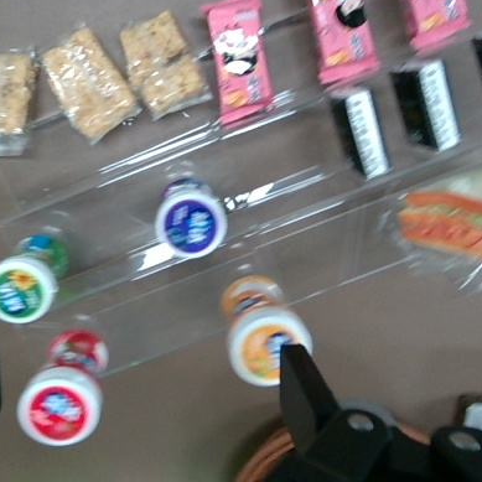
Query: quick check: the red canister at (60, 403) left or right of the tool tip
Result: Left
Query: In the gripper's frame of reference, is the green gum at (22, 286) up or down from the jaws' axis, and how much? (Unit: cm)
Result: Down 6.0 centimetres
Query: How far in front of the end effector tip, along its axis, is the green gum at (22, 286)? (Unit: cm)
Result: Approx. 22.9 centimetres
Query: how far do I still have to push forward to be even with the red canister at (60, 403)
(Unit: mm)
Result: Approx. 171 millimetres
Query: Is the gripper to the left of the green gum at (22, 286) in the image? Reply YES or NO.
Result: NO
